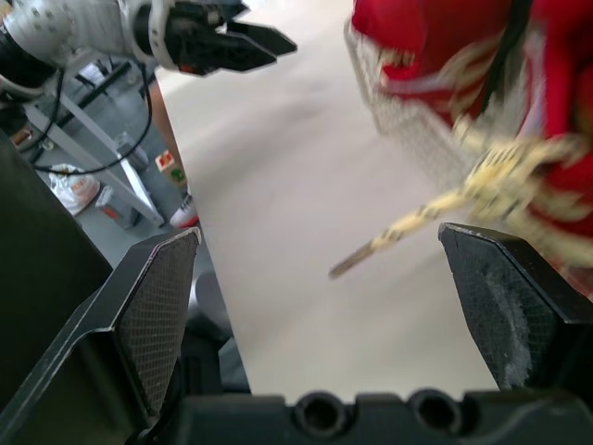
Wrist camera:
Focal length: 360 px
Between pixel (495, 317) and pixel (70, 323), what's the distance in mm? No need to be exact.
83

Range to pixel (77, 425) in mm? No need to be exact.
57

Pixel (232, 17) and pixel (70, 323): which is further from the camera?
pixel (232, 17)

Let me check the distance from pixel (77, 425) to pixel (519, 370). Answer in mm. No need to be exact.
79

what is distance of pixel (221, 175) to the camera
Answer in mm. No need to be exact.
407

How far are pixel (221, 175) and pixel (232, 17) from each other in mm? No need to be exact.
159

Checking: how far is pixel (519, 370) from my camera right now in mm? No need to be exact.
68

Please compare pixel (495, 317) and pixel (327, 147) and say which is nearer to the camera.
pixel (495, 317)

